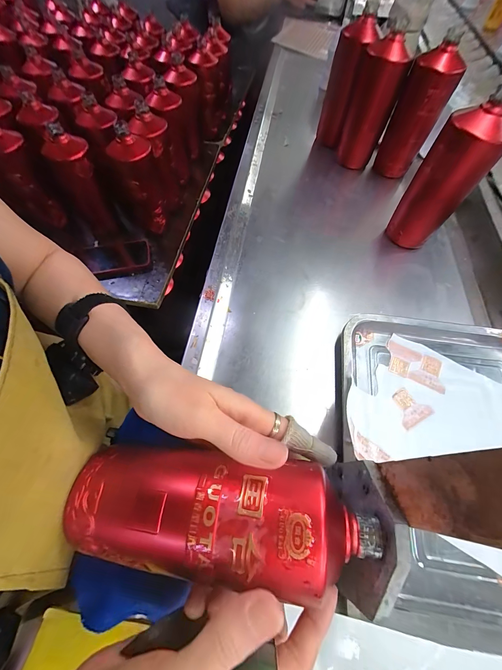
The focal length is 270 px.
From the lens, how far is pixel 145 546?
18.1 cm

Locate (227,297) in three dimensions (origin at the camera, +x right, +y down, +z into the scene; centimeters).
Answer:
(-3.6, -5.6, 40.6)

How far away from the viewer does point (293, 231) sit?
1.602 ft

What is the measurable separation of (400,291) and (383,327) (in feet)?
0.416

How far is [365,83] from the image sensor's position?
57.6 centimetres

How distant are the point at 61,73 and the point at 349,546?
3.062ft

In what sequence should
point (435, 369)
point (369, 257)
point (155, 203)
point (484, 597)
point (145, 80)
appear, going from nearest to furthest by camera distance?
1. point (484, 597)
2. point (435, 369)
3. point (369, 257)
4. point (155, 203)
5. point (145, 80)

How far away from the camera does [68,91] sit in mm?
587

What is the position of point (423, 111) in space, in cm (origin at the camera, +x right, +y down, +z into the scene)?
(31.9, -41.5, 50.5)

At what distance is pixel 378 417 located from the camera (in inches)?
13.04

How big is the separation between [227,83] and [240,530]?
1052 millimetres

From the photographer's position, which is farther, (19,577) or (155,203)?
(155,203)

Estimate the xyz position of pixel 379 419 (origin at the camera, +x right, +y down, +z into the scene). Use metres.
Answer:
(0.156, 0.103, 0.331)

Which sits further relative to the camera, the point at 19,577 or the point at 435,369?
the point at 435,369

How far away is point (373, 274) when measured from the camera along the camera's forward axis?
47.1cm

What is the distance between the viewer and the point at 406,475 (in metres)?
0.183

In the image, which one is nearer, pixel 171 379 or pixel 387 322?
pixel 171 379

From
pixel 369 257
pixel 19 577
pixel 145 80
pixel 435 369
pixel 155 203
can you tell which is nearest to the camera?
pixel 19 577

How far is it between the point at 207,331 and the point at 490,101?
46.2 centimetres

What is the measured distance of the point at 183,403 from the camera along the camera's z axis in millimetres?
176

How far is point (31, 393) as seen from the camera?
0.554ft

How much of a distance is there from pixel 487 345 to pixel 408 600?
0.317 m

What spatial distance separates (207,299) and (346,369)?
215mm
